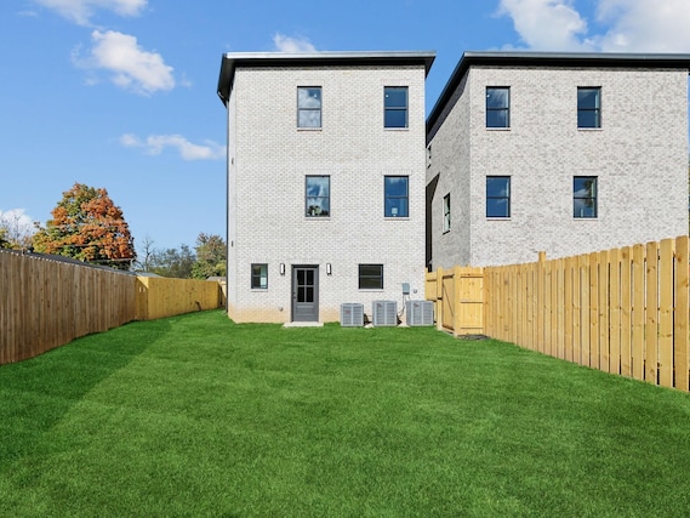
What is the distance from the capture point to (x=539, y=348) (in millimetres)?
9955

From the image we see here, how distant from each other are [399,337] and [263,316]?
7077mm

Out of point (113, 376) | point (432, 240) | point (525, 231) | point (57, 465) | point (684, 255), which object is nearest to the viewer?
point (57, 465)

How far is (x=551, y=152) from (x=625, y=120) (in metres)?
2.95

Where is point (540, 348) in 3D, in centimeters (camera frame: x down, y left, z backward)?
(184, -400, -991)

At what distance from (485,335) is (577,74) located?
432 inches

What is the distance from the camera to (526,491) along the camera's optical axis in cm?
345

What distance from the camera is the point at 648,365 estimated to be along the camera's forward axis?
6.67 metres

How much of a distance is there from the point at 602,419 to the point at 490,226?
1264cm

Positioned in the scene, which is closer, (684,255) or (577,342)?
(684,255)

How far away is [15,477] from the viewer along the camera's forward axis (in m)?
3.76

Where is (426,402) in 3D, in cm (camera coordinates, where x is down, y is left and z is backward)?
(175, -99, -591)

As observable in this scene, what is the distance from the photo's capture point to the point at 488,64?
1738 cm

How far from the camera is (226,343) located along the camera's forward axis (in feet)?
38.1

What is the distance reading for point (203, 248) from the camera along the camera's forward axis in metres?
78.7

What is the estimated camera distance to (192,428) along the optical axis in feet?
16.2

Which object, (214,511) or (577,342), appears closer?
(214,511)

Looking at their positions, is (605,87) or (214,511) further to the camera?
(605,87)

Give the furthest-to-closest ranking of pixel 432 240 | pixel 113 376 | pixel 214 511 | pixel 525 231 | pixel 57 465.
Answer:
pixel 432 240, pixel 525 231, pixel 113 376, pixel 57 465, pixel 214 511

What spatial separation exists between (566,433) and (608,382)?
102 inches

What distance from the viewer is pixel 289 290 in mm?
18362

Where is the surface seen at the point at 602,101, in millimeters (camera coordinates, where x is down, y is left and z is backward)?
(-5708, -9310, -17528)

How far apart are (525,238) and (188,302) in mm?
17845
